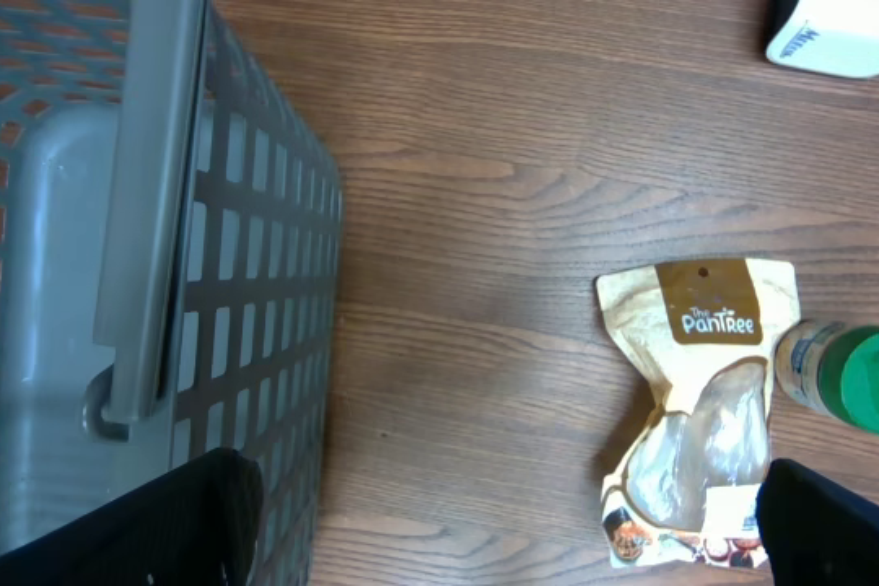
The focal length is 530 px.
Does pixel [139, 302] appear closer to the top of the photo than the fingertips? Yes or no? Yes.
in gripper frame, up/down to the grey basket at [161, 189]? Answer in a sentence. That's 39 mm up, gripper frame.
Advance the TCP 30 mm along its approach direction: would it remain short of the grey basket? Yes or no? yes
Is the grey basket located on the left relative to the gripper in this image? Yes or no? yes
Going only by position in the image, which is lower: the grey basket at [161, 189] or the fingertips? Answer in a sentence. In the image, the fingertips appear lower than the grey basket at [161, 189].
